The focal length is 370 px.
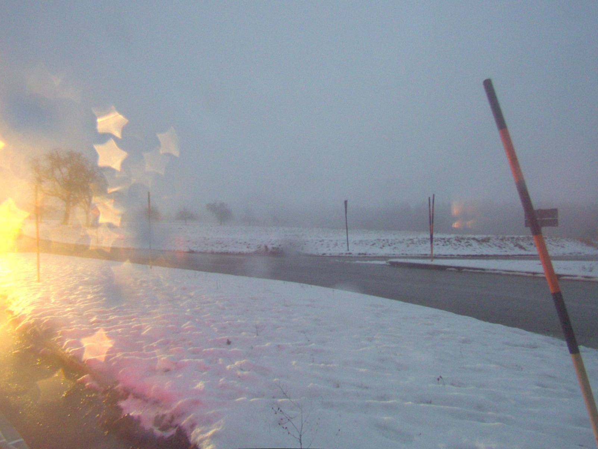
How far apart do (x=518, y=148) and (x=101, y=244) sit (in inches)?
1146

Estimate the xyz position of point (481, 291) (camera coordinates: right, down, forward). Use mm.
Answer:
(3987, 1426, 8352)

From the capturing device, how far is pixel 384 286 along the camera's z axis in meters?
8.81

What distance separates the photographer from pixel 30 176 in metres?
40.5

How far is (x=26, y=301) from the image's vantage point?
21.4ft

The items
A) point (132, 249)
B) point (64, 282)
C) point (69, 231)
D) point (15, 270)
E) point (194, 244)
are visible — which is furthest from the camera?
point (69, 231)

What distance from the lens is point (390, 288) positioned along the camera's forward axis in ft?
28.7

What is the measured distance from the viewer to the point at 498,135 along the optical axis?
2343 mm

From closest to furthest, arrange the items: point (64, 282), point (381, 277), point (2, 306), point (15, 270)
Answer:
point (2, 306) → point (64, 282) → point (381, 277) → point (15, 270)

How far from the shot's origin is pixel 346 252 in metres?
21.7

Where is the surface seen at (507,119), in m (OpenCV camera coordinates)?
(1.26, -0.61, 2.32)

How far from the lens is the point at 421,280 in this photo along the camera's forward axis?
32.5 ft

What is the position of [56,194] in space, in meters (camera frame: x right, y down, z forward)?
(-30.11, -3.59, 44.95)

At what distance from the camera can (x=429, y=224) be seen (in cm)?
1333

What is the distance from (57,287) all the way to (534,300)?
384 inches

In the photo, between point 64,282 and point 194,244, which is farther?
point 194,244

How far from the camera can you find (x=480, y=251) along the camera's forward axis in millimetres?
25136

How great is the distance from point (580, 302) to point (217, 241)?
20984 millimetres

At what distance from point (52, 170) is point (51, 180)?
2392 millimetres

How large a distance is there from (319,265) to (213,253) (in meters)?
9.39

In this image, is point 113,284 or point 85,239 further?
point 85,239

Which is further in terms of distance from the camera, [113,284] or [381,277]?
[381,277]

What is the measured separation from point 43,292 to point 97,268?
144 inches
